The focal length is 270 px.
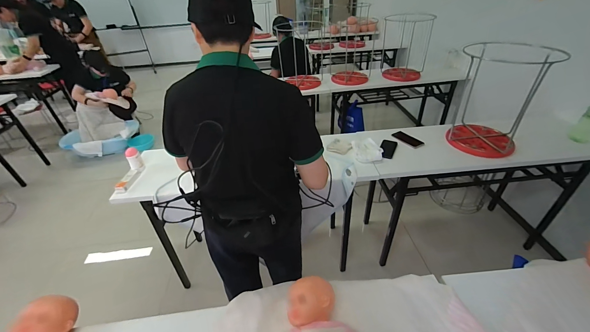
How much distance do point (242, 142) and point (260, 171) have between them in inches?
4.06

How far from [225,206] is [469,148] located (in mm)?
1325

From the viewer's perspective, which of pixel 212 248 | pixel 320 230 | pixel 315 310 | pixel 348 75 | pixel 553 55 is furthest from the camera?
pixel 348 75

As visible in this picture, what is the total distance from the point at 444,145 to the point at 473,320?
99.6cm

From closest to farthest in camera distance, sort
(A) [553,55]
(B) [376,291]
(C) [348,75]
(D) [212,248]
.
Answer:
(B) [376,291]
(D) [212,248]
(A) [553,55]
(C) [348,75]

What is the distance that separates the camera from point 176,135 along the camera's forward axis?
78.7 centimetres

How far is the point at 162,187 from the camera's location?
1.19m

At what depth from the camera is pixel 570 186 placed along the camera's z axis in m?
1.65

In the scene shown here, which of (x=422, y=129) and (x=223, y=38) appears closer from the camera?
(x=223, y=38)

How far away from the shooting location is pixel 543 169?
1662 mm

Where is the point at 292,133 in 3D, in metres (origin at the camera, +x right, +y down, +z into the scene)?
(-0.009, -0.098, 0.821)

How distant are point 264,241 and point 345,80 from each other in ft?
6.02

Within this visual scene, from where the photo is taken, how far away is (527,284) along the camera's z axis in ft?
2.56

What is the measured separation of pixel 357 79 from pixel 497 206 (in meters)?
1.59

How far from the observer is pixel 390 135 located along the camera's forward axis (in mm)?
1554

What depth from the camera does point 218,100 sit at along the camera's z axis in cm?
71.2

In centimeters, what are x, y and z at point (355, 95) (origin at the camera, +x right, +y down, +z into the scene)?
(54.3, -62.6, 238.7)

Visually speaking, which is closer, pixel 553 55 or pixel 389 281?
pixel 389 281

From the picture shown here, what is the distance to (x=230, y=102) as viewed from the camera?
0.70m

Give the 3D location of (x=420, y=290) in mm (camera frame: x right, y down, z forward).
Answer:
(359, 355, 767)

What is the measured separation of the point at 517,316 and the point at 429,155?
93.5 cm

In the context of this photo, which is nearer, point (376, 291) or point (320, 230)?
point (376, 291)

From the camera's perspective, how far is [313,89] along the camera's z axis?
2276mm
